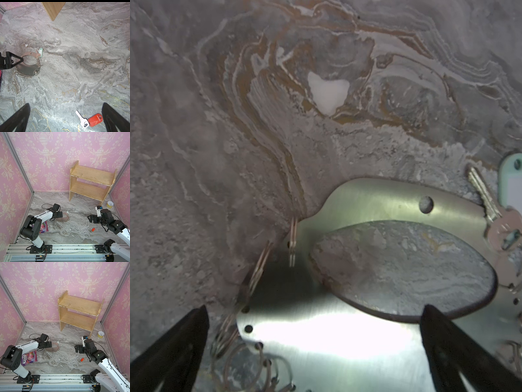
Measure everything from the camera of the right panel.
Prompt: Tell me whether the pale green tag located at (x=516, y=189) is above or below the gripper axis in the wrist view, and how far. Report lengths in millimetres. Number only. Count down as positive.
Response: -31

Prompt: How far left or right should I steer the arm to line up with the pale green tag located at (x=516, y=189)? Report lengths in millimetres. Number only. Positive means left.
Response: -121

Prompt: Question for the scene: gripper goes 90 mm ahead in its facing direction — is the pale green tag located at (x=516, y=189) still beyond it?
Response: No

